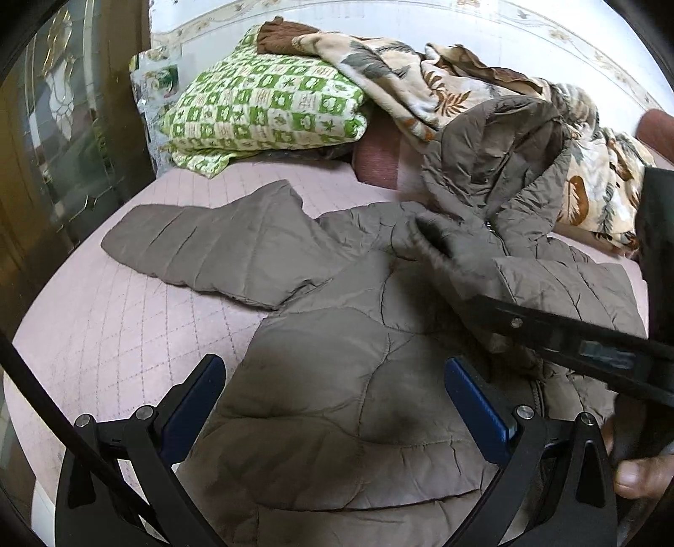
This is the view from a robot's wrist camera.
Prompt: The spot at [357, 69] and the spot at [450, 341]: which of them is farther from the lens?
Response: The spot at [357, 69].

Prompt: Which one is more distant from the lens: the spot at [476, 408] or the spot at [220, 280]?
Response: The spot at [220, 280].

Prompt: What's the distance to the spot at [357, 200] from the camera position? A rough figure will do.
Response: 17 inches.

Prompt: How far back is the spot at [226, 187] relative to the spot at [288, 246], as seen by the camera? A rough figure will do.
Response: 8 inches.

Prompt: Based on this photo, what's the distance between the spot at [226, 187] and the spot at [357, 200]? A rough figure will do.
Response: 10 inches.

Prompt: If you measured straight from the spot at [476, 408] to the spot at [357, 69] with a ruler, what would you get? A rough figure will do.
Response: 20 inches.

